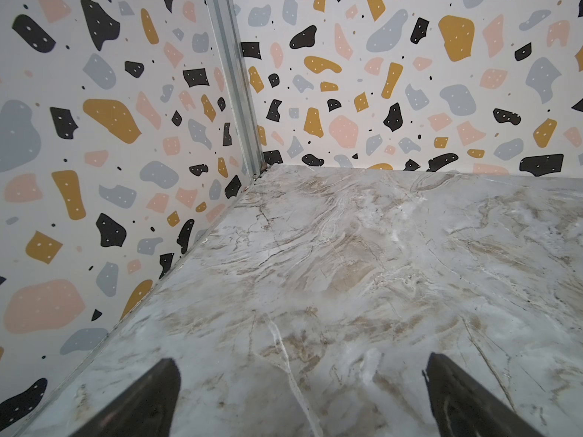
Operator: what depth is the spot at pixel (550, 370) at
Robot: approximately 0.176 m
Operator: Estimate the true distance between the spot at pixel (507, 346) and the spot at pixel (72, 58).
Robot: approximately 0.475 m
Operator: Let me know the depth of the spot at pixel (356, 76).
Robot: approximately 0.424 m
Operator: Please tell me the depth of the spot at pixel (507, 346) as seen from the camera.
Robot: approximately 0.194 m
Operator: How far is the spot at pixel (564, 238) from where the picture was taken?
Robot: approximately 0.276 m
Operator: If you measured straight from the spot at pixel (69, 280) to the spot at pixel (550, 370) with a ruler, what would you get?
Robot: approximately 0.451 m
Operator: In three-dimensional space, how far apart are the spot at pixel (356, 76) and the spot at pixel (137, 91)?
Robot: approximately 0.323 m
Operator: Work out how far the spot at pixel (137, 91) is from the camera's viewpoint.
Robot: approximately 0.330 m
